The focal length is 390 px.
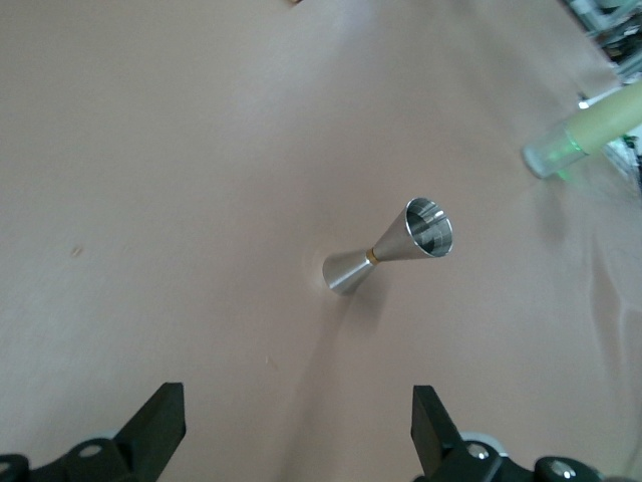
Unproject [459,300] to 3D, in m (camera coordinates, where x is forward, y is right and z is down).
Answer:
(0.451, 0.158, 0.064)

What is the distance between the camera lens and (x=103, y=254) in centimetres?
26.4

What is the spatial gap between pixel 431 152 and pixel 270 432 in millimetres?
417

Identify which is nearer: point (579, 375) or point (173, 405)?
point (173, 405)

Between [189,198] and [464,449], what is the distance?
0.272 meters

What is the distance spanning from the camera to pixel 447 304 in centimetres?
43.7

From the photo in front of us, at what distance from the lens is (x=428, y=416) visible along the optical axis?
0.406ft

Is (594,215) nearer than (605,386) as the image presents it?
No

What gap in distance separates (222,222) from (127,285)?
0.089 m

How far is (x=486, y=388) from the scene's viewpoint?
0.419 meters

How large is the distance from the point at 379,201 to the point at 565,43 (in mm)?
1181

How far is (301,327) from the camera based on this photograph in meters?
0.325

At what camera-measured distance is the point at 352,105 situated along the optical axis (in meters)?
0.481

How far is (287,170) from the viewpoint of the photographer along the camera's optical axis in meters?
0.383

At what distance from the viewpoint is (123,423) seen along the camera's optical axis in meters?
0.234

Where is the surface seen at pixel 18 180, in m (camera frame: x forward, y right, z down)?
(0.252, -0.200, -0.043)

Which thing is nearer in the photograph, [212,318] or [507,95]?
[212,318]

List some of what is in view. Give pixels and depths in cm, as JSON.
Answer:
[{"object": "jigger", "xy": [385, 256], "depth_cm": 31.1}]
